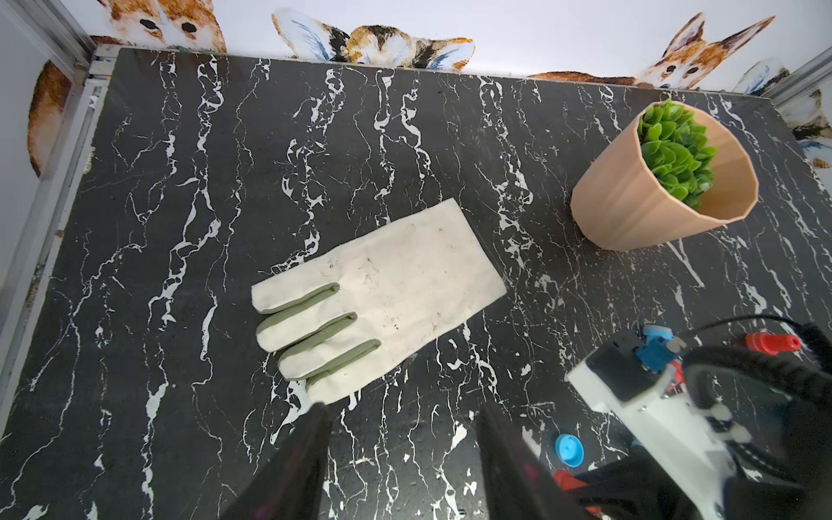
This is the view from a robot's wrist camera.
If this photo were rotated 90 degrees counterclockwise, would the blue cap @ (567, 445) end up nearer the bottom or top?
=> top
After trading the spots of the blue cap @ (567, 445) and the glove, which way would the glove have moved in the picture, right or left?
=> right
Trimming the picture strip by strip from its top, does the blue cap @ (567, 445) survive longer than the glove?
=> yes
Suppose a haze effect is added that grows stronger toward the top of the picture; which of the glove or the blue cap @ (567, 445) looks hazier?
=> the glove
